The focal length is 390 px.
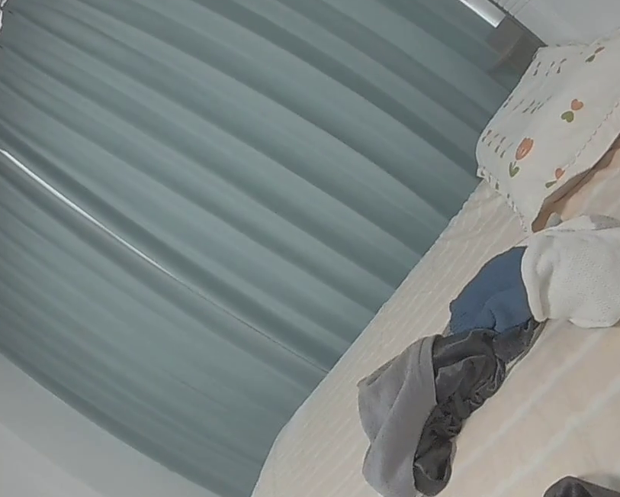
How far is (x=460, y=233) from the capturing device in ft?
3.482

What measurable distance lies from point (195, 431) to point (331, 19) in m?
2.441

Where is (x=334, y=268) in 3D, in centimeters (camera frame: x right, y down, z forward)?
(10.8, 8.9, 179.1)

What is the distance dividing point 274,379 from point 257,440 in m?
0.554

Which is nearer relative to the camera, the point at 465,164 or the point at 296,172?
the point at 465,164

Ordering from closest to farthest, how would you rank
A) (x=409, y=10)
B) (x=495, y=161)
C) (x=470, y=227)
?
(x=495, y=161)
(x=470, y=227)
(x=409, y=10)

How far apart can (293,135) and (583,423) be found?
1523 mm

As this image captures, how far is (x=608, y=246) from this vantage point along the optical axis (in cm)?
32.5

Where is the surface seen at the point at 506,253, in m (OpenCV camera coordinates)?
(0.238, 0.001, 0.446)

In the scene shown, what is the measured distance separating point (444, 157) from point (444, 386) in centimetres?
121.4

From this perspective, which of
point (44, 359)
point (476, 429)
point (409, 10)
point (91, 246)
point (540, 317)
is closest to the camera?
point (540, 317)

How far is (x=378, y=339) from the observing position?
3.949 feet

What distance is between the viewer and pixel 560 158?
56.9 centimetres

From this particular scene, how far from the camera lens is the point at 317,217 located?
5.682 ft

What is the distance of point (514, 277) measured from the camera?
415 millimetres

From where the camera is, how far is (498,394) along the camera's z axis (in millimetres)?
453

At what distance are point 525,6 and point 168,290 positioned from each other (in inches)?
76.83

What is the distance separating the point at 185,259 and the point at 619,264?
6.241 feet

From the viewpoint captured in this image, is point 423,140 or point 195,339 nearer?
point 423,140

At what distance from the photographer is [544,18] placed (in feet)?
2.711

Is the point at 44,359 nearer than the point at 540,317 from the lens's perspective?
No

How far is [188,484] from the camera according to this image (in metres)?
2.658

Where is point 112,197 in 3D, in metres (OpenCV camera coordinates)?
(-0.996, -0.274, 1.965)
